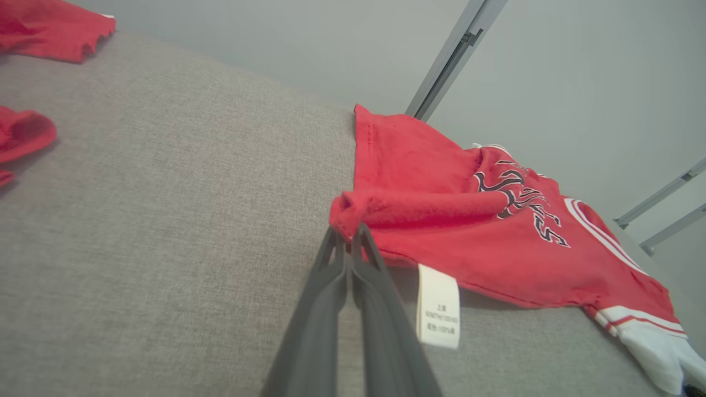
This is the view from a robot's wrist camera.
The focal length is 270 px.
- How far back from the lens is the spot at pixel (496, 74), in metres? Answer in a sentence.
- The camera is separated from the spot at pixel (496, 74) by 0.613 m.
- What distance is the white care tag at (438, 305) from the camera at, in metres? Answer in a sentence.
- From the lens, the white care tag at (438, 305) is about 0.115 m away.
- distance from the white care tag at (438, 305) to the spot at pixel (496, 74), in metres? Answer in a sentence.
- Measured point to point, the white care tag at (438, 305) and the spot at pixel (496, 74) are 0.678 m apart.
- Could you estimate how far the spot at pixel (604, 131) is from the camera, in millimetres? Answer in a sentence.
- Measured from the camera, the spot at pixel (604, 131) is 741 mm away.
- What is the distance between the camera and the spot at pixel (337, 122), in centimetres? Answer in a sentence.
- In this image, the depth of the spot at pixel (337, 122) is roughly 28.0 cm.
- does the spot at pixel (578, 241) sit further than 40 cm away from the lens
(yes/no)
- no
